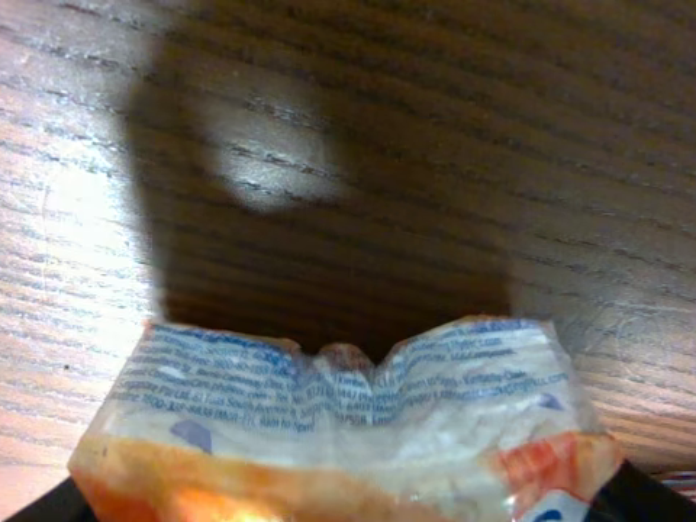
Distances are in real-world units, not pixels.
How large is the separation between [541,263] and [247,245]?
46 mm

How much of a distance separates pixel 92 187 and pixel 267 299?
3.1 centimetres

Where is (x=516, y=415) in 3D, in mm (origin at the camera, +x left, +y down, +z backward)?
(-23, 21, -66)

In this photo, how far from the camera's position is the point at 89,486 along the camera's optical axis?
2.36 inches

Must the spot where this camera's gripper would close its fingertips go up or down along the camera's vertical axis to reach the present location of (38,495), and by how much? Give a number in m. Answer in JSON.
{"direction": "down", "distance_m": 0.024}

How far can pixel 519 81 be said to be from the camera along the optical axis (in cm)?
5.7

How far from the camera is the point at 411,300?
78 mm

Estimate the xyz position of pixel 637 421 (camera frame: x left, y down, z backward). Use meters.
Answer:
(-0.062, 0.034, -0.102)

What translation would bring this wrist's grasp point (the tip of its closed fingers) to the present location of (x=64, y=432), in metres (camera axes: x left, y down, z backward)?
(0.058, 0.003, -0.004)

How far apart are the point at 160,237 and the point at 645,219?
72 mm

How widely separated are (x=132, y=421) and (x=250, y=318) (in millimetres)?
24

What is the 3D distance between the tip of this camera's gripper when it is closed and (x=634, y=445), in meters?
0.070

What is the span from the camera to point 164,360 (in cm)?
7.0

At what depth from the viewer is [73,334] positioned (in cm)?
8.0

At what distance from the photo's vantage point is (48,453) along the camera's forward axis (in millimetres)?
103

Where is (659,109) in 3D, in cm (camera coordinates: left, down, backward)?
(-3.9, -1.9, -6.0)

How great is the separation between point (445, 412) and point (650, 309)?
0.043 meters

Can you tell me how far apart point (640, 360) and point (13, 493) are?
14.6 centimetres

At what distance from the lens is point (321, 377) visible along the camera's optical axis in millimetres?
74

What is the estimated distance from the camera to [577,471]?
63 millimetres

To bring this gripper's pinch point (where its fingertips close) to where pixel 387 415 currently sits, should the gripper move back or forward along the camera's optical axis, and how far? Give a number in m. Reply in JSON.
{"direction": "back", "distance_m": 0.026}

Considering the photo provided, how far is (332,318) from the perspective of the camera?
80 millimetres

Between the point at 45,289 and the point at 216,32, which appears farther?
the point at 45,289
